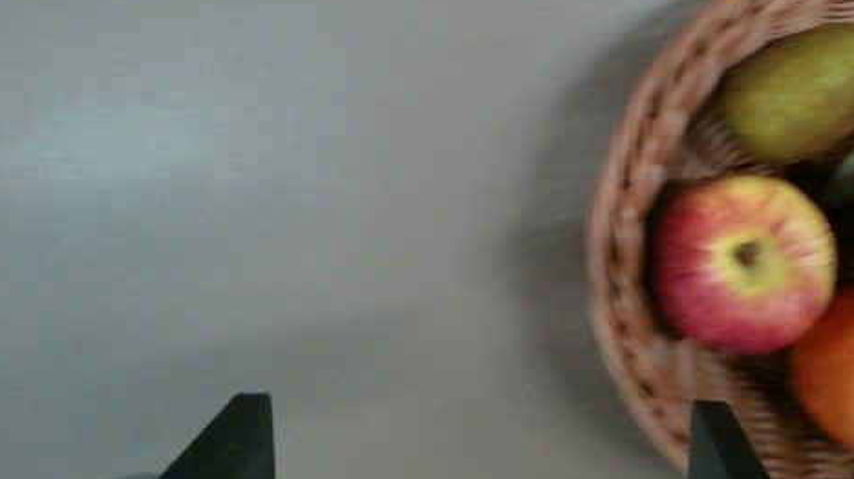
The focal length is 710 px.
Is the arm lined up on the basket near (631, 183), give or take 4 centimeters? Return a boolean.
false
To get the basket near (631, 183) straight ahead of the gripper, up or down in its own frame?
up
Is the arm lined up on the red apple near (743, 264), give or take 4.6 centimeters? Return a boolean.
false
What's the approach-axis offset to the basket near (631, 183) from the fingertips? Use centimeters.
10.8
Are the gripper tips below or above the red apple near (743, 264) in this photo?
below
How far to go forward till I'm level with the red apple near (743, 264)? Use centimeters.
10.7
